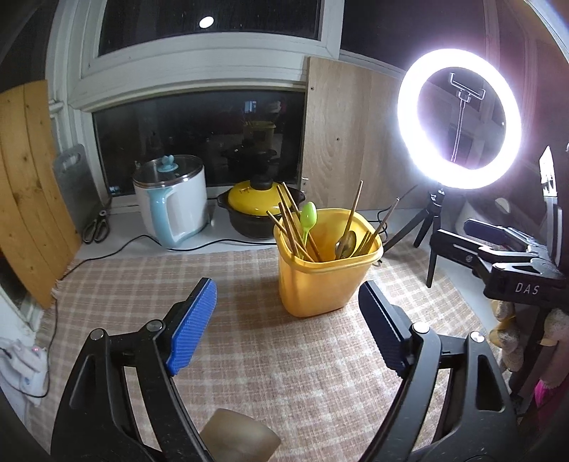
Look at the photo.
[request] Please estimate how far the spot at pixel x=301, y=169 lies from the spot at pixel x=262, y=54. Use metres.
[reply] 0.310 metres
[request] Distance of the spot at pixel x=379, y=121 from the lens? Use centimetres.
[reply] 51.7 centimetres
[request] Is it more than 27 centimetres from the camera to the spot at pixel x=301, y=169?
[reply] yes
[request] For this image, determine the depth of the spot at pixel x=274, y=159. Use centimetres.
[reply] 63.2 centimetres
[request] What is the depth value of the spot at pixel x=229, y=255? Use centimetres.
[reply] 44.5 centimetres
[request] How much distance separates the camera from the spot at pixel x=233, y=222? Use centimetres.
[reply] 48.2 centimetres
